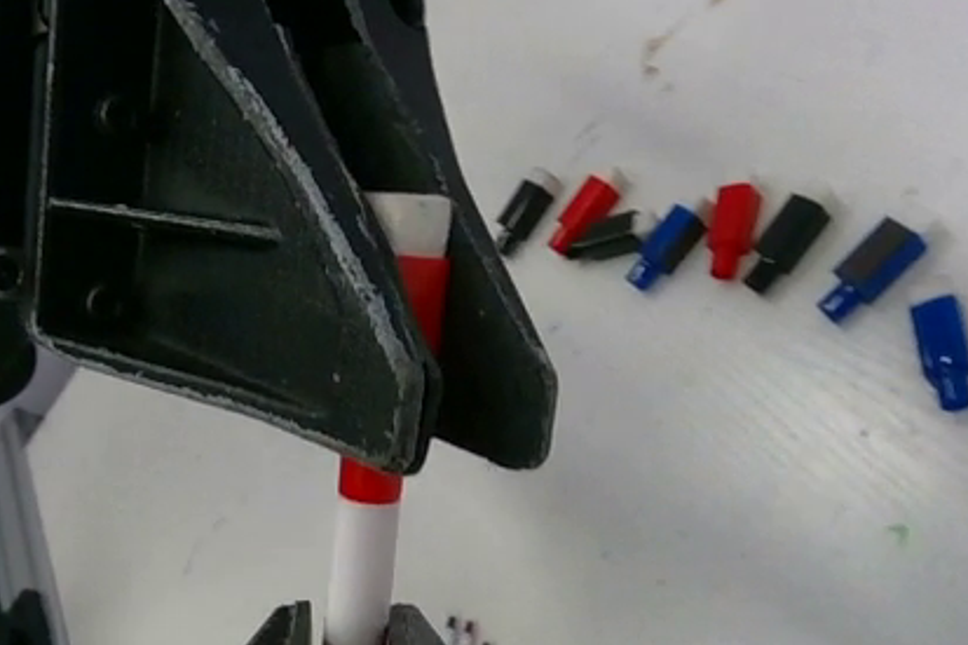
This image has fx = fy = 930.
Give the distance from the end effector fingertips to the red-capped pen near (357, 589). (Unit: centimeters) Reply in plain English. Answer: I estimate 2.4 centimeters.
